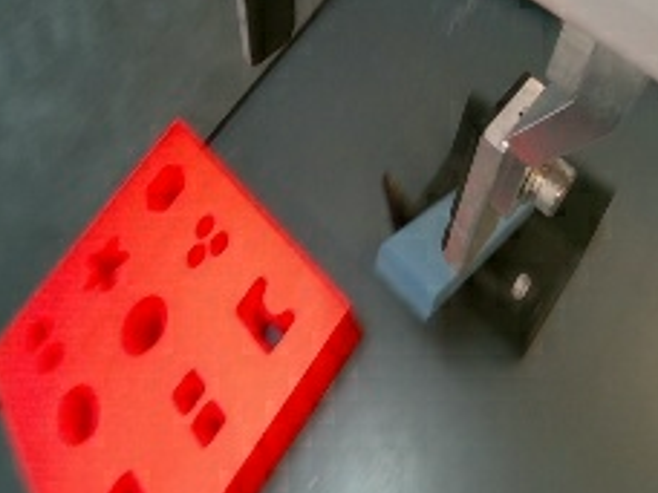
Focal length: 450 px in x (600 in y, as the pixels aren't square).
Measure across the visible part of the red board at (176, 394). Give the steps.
True size: about 24.0 cm
Edges: (41, 286), (269, 468)
Size in the image = sqrt((269 - 41)^2 + (468 - 286)^2) = 292 px
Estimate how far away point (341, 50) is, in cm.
47.7
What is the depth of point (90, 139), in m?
0.432
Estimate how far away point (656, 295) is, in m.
0.316
